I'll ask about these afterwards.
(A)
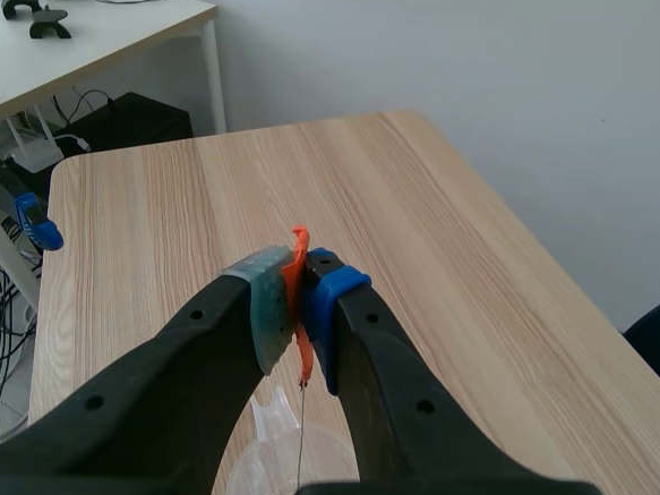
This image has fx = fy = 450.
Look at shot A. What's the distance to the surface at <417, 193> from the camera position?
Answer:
24.6 inches
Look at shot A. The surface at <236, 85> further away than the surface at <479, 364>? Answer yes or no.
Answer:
Yes
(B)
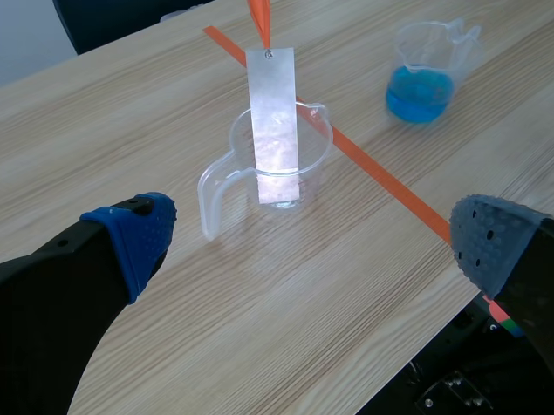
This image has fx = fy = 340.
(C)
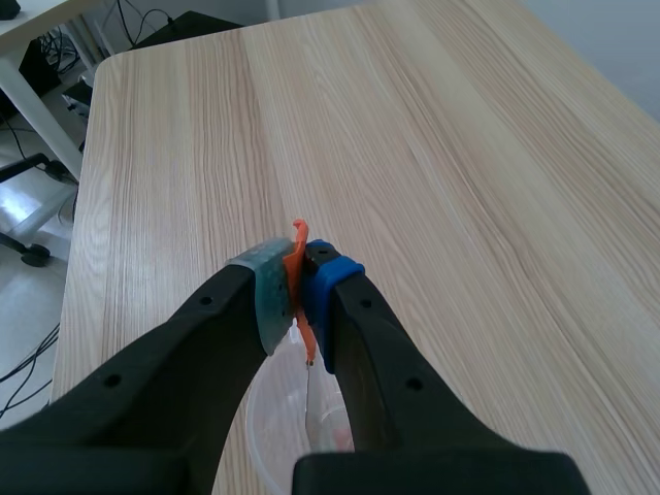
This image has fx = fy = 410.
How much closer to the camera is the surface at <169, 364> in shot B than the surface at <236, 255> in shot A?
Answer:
9.9 inches
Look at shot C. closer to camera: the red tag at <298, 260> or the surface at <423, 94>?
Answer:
The red tag at <298, 260>
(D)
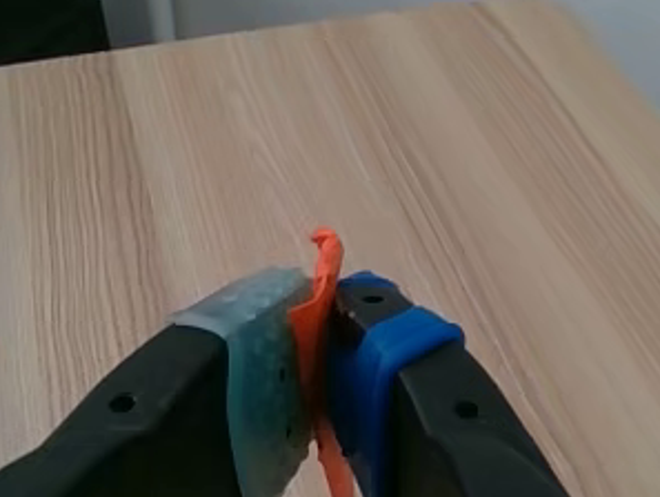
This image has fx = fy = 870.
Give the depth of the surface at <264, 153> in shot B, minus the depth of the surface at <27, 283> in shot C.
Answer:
-36.9 inches
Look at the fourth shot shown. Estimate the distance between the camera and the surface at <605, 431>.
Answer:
18.3 inches
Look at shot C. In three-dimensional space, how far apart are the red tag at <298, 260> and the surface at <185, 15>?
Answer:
50.1 inches
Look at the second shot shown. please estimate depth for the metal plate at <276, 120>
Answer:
12.5 inches
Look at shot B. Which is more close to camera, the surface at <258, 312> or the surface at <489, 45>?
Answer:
The surface at <258, 312>
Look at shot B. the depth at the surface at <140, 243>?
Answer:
3.8 inches
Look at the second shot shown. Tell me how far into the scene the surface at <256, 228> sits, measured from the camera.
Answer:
13.8 inches
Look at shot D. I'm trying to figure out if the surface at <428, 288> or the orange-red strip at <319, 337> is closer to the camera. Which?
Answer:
The orange-red strip at <319, 337>
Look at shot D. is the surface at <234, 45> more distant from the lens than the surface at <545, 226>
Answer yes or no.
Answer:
Yes
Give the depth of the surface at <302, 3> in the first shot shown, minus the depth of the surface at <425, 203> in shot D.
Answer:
14.0 inches
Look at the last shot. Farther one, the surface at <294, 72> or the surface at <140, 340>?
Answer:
The surface at <294, 72>
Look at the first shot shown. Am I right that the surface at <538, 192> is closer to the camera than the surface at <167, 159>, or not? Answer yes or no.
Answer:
No
